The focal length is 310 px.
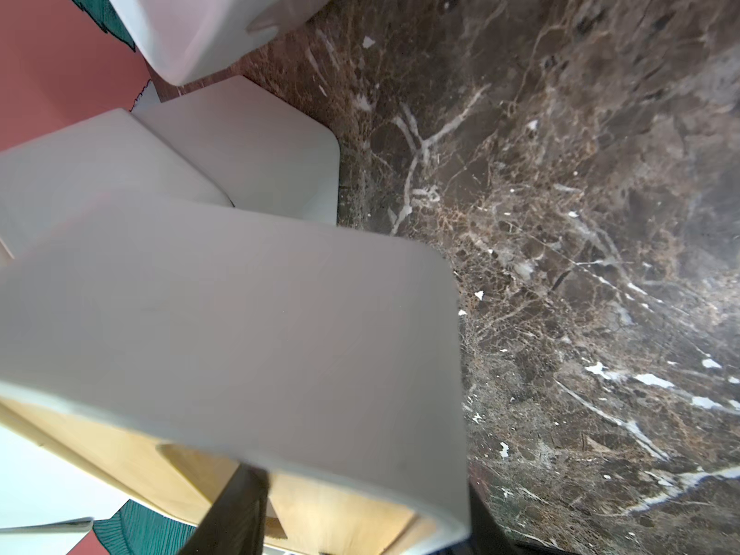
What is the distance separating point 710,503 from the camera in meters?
0.209

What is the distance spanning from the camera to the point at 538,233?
176mm

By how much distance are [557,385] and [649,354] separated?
0.067 metres

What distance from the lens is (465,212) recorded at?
19.7 cm

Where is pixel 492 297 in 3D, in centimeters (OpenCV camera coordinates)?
(8.4, 1.4, 22.4)

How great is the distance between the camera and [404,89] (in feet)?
0.578

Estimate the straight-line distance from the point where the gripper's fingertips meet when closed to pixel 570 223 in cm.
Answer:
14.9

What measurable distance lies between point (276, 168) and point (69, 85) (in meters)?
0.348

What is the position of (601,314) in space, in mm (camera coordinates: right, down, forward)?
(125, 19, 181)

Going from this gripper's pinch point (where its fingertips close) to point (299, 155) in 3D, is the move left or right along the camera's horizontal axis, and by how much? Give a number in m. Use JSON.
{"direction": "left", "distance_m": 0.040}

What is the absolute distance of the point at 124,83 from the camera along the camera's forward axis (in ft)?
1.225

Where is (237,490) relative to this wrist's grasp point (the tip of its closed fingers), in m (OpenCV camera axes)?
(-0.023, -0.006, -0.024)

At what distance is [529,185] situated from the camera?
6.49 inches

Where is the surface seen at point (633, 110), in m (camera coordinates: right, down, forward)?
(0.097, -0.058, 0.127)

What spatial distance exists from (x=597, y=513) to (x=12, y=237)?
1.502 feet

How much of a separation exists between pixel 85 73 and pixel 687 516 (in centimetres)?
67.0

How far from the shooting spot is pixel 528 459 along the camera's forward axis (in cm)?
31.6

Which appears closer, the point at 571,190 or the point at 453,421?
the point at 453,421

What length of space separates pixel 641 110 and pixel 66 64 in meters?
0.506

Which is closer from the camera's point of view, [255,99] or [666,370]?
[666,370]

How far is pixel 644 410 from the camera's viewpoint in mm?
199

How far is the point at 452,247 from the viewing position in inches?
8.65

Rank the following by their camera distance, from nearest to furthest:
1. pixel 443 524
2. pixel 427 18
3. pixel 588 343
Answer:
pixel 443 524, pixel 427 18, pixel 588 343

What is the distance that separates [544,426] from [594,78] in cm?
24.2

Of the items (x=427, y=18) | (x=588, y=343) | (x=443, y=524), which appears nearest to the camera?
(x=443, y=524)

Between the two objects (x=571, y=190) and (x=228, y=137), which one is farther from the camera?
(x=228, y=137)

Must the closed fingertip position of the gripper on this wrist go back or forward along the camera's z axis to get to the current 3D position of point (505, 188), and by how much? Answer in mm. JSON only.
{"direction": "forward", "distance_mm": 80}
